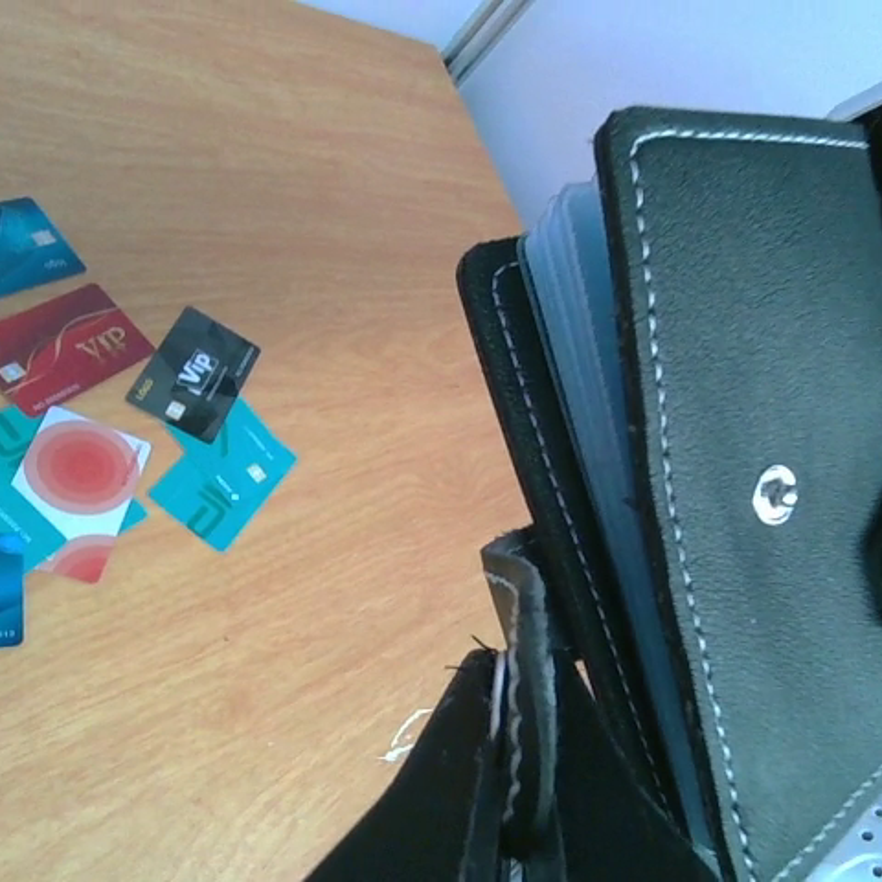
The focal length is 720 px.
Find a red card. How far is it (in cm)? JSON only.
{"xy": [46, 353], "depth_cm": 39.0}
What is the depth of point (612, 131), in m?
0.08
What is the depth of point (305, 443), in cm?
47.9
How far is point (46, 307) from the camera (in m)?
0.40
